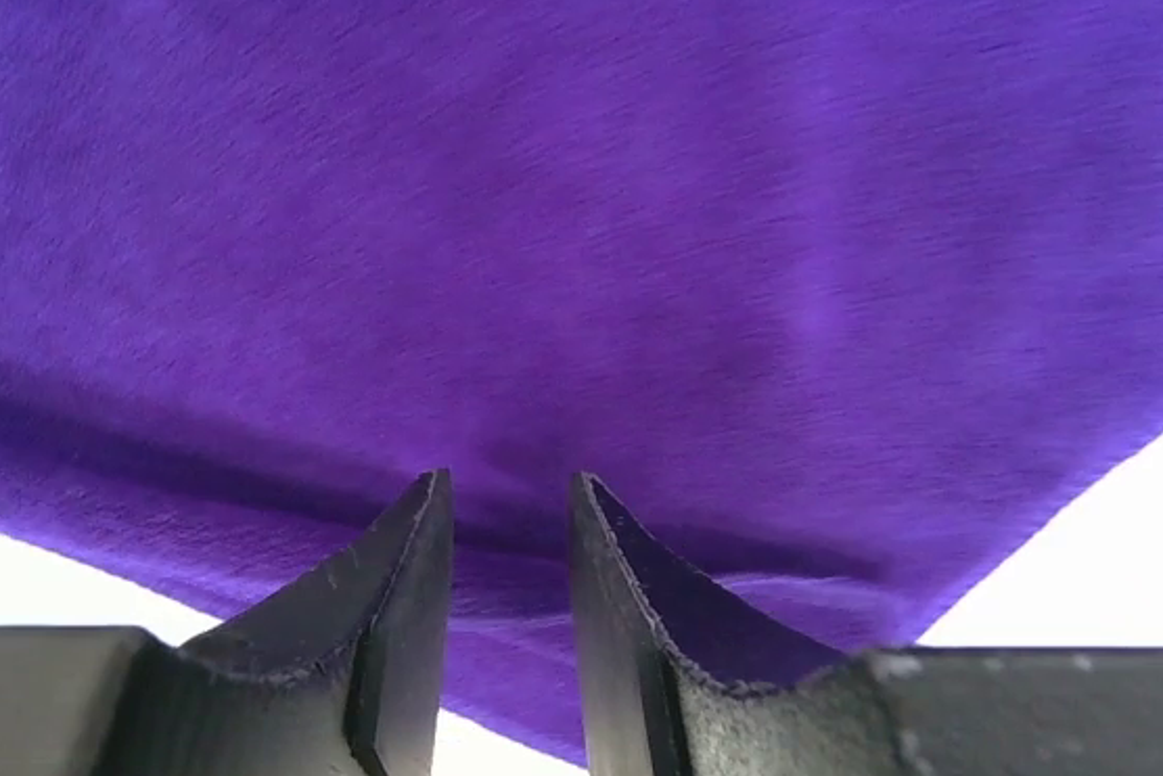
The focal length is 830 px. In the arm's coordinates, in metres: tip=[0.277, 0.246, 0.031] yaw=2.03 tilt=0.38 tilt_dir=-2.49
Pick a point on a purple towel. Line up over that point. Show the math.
Purple towel: pixel (258, 201)
Where the gripper would land: (514, 441)
Gap right in the image ≈ -0.044 m
Gap up in the image ≈ 0.048 m
Image right, in the arm's axes = (cos(yaw), sin(yaw)) = (cos(2.03), sin(2.03)) = (-0.443, 0.896)
Image up, in the arm's axes = (-sin(yaw), cos(yaw)) = (-0.896, -0.443)
Move = gap right × image right + gap up × image up = -0.044 × (-0.443, 0.896) + 0.048 × (-0.896, -0.443) = (-0.024, -0.061) m
Goal = tip + move = (0.277, 0.246) + (-0.024, -0.061) = (0.253, 0.185) m
Distance to move = √((-0.024)² + (-0.061)²) = 0.066 m
Lined up to begin with (within 0.02 m)? 0.066 ≥ 0.02, so no
